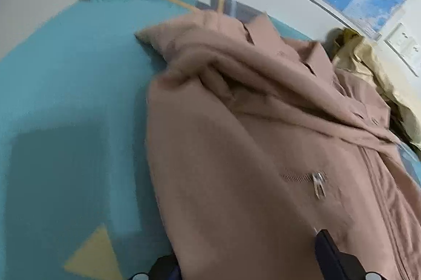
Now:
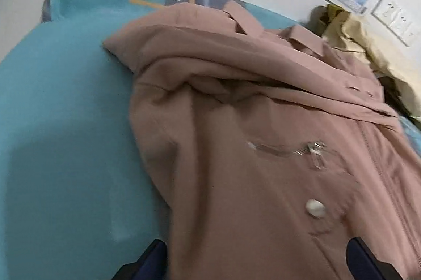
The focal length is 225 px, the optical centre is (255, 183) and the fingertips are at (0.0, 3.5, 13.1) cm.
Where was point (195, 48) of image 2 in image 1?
[219, 52]
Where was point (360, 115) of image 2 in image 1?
[363, 141]
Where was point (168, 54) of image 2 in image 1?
[193, 55]
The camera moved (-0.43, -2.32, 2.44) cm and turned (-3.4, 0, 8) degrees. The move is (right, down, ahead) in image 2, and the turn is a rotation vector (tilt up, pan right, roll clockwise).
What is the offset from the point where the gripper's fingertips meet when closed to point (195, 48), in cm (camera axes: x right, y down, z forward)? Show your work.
In image 1: (219, 52)
Lens distortion: too large to triangulate
Estimated depth ≈ 16.5 cm
Right of the camera ≈ -5.2 cm
Down from the camera ≈ -11.7 cm
From the fingertips = (right, down, depth) − fingertips = (-5.2, -11.7, 16.5) − (0.0, 3.5, 13.1) = (-5.2, -15.2, 3.4) cm
Between the fingers? no
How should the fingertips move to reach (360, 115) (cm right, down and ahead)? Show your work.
In image 1: (363, 141)
Lens distortion: too large to triangulate
Estimated depth ≈ 28.6 cm
Right of the camera ≈ 14.9 cm
Down from the camera ≈ -9.6 cm
From the fingertips = (right, down, depth) − fingertips = (14.9, -9.6, 28.6) − (0.0, 3.5, 13.1) = (14.9, -13.1, 15.5) cm
Between the fingers? no
